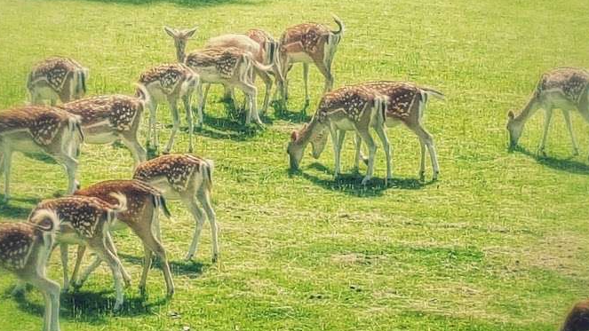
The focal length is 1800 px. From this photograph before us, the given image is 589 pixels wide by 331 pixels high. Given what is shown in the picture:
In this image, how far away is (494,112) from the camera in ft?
64.2

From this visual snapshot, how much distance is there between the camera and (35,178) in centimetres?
1762

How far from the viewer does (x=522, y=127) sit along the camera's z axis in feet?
62.4

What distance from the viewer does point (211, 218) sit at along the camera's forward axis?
16.7 meters

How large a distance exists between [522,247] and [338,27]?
186 inches

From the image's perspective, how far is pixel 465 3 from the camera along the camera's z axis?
2123cm

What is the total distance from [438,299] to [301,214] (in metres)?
1.88

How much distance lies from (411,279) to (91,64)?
5.17 metres

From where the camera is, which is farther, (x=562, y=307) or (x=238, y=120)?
(x=238, y=120)

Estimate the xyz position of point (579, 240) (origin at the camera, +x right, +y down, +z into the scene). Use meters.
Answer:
(2.71, 0.71, 17.09)

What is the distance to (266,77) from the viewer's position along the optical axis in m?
19.6

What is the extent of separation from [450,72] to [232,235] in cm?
442

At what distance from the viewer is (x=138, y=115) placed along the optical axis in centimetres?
1780

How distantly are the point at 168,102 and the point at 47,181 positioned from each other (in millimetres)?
1731

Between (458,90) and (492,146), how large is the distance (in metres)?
1.33

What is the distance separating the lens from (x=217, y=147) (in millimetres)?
18540

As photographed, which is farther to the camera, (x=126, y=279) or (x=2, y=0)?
(x=2, y=0)

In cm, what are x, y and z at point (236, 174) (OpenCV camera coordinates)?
(-58, 9, 1799)

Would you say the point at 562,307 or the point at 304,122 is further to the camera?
the point at 304,122

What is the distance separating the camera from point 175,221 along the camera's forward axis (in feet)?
56.6

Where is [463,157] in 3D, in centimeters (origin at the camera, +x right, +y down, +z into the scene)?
(174, -8, 1856)
